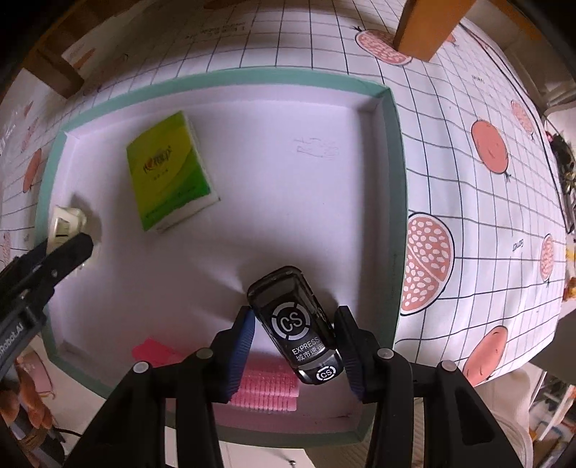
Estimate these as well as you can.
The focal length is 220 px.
Question: How far is pixel (356, 82) located from the toy car at pixel (298, 323)? Tell me briefly.
Answer: Approximately 0.149 metres.

Question: Can you tell how far the toy car at pixel (298, 323) is from the camera? Answer in a sentence.
Answer: It's 0.104 metres away.

Question: distance pixel (233, 157) and pixel (162, 309)
Tell me briefly.
Answer: approx 0.115 metres

Question: Distance of pixel (327, 271) from camera < 0.2 metres?
Answer: Yes

Question: What distance is pixel (162, 309) from the camera at? Tell me briefly.
Answer: Looks like 0.133 metres.

Question: Using depth, how far is pixel (400, 338) from pixel (459, 250)? Tell me briefly.
Answer: roughly 0.082 metres

